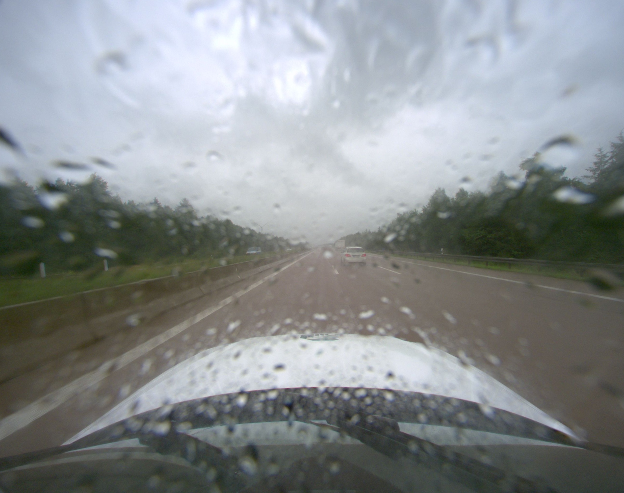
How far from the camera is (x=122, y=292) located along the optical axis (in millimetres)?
4582

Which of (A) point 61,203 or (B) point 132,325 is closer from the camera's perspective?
(B) point 132,325

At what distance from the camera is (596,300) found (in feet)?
20.8

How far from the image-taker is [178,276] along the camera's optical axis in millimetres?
6496

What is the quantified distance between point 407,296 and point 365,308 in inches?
79.8

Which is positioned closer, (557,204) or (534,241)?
(557,204)

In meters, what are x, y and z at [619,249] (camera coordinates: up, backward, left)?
(-0.38, -21.09, -27.38)

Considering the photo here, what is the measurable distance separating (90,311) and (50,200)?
198ft

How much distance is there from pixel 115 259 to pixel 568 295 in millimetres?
64068

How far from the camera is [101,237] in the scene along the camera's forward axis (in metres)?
44.1

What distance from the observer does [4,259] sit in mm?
32454

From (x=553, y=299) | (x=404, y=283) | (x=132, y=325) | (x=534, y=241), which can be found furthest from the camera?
(x=534, y=241)

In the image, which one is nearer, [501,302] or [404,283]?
[501,302]

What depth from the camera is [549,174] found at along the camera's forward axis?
2750cm

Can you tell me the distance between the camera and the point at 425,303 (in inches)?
244

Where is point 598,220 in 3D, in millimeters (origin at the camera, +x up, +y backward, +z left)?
(2438, -23227, -28063)

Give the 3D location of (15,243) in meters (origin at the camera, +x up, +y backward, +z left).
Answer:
(0.22, -34.74, 44.84)

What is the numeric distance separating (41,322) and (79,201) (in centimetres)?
5929

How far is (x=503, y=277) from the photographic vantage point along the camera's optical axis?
1081 cm

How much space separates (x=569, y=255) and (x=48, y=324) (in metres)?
36.2

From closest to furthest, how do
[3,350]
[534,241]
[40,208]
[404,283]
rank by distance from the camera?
[3,350]
[404,283]
[534,241]
[40,208]

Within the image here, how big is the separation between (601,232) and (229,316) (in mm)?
32706

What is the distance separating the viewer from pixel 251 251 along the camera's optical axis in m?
44.9
